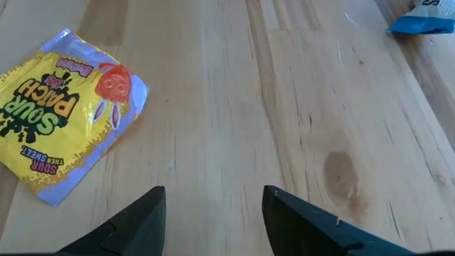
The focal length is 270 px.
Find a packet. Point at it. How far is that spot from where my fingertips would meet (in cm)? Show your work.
Where the fingertips would meet: pixel (219, 197), depth ≈ 10.9 cm
Packet: pixel (50, 114), depth ≈ 12.6 cm
Forward = object depth - fingertip depth = 12.6 - 10.9 = 1.7 cm
Right of the fingertips ≈ -7.7 cm
Down from the fingertips ≈ -3.6 cm
Total distance = √(forward² + right² + down²) = √(1.7² + (-7.7)² + (-3.6)²) = 8.7 cm
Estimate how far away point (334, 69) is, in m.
0.17
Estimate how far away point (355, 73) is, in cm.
16.6
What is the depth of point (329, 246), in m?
0.06
